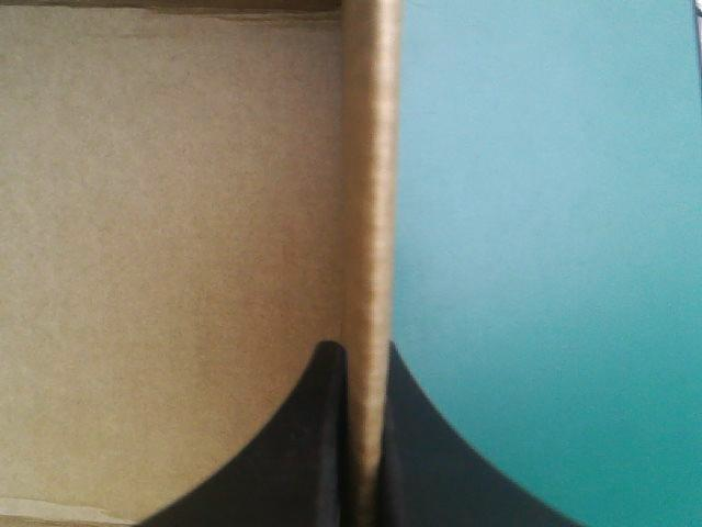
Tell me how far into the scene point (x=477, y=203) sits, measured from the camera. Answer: 0.229 m.
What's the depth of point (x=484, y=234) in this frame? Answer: The depth is 0.231 m.
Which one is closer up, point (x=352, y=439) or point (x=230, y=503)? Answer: Point (x=230, y=503), I think.
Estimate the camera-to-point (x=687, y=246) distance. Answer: It's about 0.240 m away.
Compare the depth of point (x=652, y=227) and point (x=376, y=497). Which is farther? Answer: Point (x=652, y=227) is more distant.
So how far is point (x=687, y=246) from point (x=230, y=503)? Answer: Somewhere around 0.241 m.
